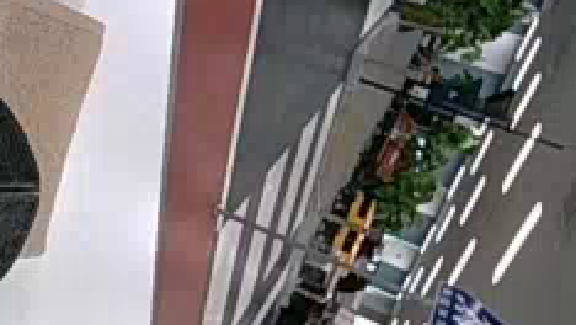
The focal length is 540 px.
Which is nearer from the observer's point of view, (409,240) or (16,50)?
(16,50)

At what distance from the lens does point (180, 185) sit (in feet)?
10.324

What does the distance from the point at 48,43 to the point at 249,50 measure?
123.42 inches

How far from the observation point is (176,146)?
2.886 metres

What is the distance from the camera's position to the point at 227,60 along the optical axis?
3107 millimetres

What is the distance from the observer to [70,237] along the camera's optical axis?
1.581 ft

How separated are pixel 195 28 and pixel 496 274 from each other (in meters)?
5.715

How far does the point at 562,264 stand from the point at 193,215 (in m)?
3.555

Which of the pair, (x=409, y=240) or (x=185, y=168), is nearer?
(x=185, y=168)

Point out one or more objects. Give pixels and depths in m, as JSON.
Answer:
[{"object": "towel", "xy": [8, 55], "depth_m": 0.281}]

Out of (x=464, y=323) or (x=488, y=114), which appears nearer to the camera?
(x=464, y=323)

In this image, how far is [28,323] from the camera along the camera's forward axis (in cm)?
46.7

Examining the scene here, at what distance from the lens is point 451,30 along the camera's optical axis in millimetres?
8606

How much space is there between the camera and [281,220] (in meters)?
6.307

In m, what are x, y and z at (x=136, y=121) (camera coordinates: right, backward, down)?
(-0.152, -0.523, -0.041)

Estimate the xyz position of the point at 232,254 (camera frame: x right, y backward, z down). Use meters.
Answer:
(-0.515, -4.817, 0.845)

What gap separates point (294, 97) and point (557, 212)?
10.326 feet

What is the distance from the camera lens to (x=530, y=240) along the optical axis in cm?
633.5
